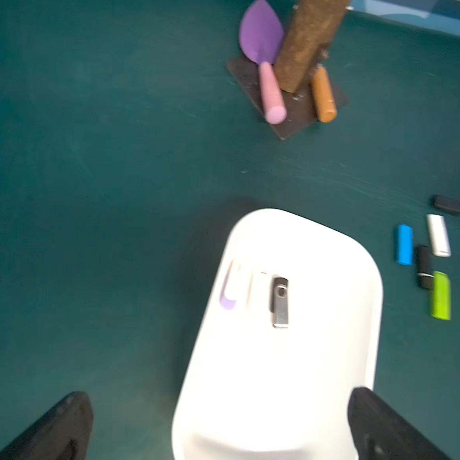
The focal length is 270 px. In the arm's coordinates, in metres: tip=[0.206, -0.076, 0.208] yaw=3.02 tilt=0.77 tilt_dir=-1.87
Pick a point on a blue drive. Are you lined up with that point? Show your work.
Blue drive: at (403, 231)
Where the gripper would land if lowered vertically: (190, 340)
Offset right in the picture ≈ 0.278 m
Offset up in the picture ≈ 0.124 m
Picture right, in the arm's axes = (cos(yaw), sin(yaw)) = (cos(3.02), sin(3.02)) = (-0.993, 0.121)
Picture up, in the arm's axes = (-sin(yaw), cos(yaw)) = (-0.121, -0.993)
Move = offset right · picture right + offset up · picture up = 0.278 · (-0.993, 0.121) + 0.124 · (-0.121, -0.993) = (-0.291, -0.089) m
New position = tip + move = (0.206, -0.076) + (-0.291, -0.089) = (-0.085, -0.165) m
Distance to move = √((-0.291)² + (-0.089)²) = 0.304 m
Lined up (within 0.02 m)? 0.304 ≥ 0.02, so no
